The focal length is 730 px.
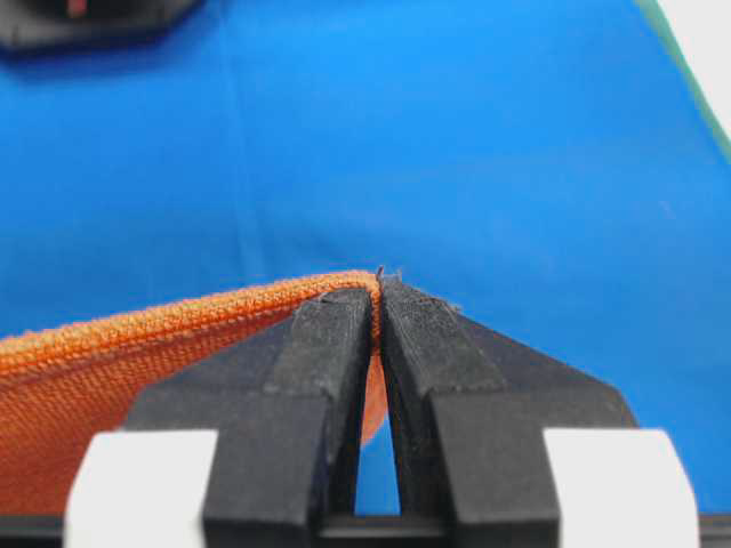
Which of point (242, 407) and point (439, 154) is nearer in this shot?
point (242, 407)

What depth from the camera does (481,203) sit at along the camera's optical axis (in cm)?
35.4

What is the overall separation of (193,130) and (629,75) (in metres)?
0.237

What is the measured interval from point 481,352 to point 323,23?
1.169 feet

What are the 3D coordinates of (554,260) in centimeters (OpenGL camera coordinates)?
(9.4, 0.4, -33.9)

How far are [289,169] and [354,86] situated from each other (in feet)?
0.212

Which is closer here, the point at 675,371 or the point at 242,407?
the point at 242,407

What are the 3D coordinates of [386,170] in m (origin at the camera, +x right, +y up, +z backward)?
(0.017, 0.049, -0.364)

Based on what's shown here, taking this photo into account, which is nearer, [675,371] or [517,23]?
[675,371]

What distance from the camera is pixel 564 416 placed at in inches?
2.87

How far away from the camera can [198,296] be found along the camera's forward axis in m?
0.331

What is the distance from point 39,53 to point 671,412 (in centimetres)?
37.2

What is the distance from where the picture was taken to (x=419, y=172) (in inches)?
14.32

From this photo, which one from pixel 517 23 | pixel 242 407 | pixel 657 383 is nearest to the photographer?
pixel 242 407

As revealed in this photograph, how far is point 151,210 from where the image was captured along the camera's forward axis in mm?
353

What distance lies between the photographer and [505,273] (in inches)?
13.22

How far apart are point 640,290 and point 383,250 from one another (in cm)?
11.9

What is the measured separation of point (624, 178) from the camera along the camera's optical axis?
361mm

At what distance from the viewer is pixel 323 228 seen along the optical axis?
0.348m

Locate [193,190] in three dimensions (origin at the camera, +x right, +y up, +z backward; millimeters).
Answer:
(-78, 39, -359)

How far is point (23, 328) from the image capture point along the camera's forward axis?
324mm

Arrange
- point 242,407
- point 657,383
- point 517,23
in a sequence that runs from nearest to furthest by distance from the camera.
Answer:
1. point 242,407
2. point 657,383
3. point 517,23

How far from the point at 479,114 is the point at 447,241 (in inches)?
3.18
